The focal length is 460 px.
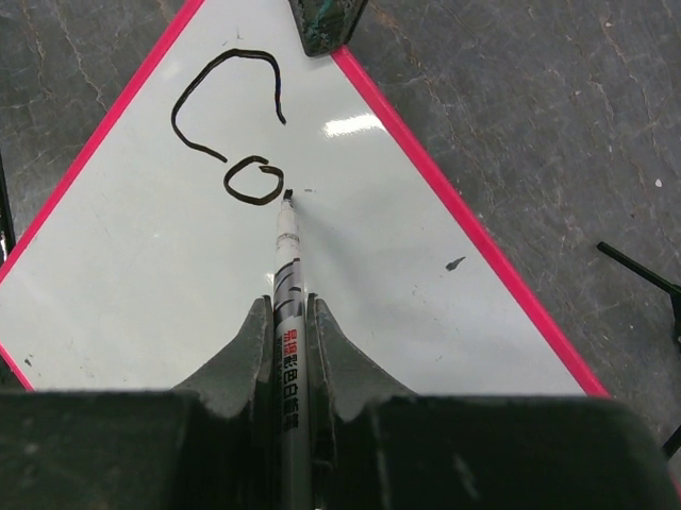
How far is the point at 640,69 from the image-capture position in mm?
460

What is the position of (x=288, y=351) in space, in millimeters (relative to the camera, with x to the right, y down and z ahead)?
(-11, 21, 98)

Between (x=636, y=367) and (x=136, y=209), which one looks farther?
(x=636, y=367)

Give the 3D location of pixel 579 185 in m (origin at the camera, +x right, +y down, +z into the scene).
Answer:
(0.212, -0.062, 0.431)

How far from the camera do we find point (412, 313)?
0.187 m

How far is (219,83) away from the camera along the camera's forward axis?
0.185m

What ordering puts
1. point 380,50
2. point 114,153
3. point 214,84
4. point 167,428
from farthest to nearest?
point 380,50
point 114,153
point 214,84
point 167,428

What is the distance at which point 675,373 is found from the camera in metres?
0.427

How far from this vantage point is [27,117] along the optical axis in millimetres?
338

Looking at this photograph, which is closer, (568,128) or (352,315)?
(352,315)

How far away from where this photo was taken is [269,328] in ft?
0.363

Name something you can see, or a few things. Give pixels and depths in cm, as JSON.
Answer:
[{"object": "marker", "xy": [288, 251], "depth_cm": 15.5}]

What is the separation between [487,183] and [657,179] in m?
0.167

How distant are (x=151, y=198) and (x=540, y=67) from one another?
382mm

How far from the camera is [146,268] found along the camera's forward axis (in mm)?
224

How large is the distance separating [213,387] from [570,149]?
1.446 ft

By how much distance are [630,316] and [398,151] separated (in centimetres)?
35.6

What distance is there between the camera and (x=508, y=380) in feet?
0.597
